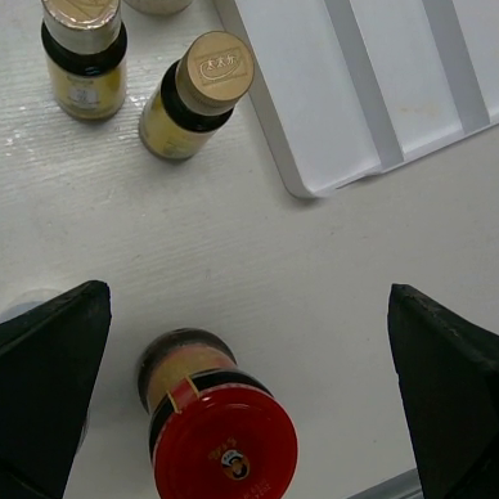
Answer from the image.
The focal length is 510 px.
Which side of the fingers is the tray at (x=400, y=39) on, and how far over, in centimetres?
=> 10.8 centimeters right
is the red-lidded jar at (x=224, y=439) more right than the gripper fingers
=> nope
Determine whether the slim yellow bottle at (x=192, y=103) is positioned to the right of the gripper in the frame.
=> nope
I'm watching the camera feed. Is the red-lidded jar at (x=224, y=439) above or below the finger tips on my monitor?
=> below
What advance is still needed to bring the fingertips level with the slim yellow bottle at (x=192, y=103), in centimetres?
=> 9.6 centimeters
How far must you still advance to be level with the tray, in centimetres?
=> 28.1 centimeters
